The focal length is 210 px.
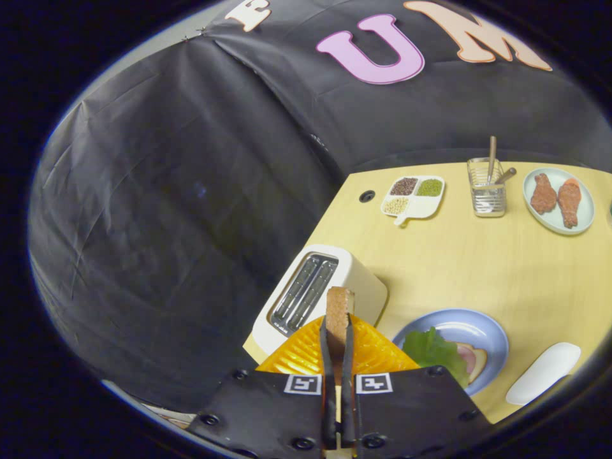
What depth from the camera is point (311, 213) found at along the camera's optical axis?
0.880 m

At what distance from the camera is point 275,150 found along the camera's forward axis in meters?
0.763

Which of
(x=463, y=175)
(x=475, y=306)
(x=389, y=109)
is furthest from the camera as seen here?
(x=389, y=109)

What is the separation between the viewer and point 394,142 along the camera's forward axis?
0.642 meters

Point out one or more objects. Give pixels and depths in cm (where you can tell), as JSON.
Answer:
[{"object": "pink filling", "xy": [468, 359], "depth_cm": 16.5}, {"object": "blue plate", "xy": [474, 331], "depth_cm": 19.7}, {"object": "white tray", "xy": [543, 373]}, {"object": "white toaster", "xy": [366, 287], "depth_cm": 30.0}, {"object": "yellow table", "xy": [500, 274], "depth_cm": 23.0}, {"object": "leafy greens", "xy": [433, 350], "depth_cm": 20.5}]

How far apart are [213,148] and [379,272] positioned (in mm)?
697

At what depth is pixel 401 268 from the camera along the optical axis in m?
0.385

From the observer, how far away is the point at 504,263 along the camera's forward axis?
0.234 meters

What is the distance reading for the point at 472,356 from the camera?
0.166 m

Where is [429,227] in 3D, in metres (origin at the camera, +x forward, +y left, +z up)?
(0.399, -0.268, 0.006)

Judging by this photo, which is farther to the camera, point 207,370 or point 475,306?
point 207,370

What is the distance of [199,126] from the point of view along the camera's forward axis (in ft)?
1.970

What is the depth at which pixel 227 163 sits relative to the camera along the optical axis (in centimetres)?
68.0

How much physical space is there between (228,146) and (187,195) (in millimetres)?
244

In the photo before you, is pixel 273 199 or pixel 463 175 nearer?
pixel 463 175

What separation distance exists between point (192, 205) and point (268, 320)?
0.531 metres

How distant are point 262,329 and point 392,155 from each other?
2.483 feet

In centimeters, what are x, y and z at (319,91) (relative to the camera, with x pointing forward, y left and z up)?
(59.4, -2.0, 56.8)
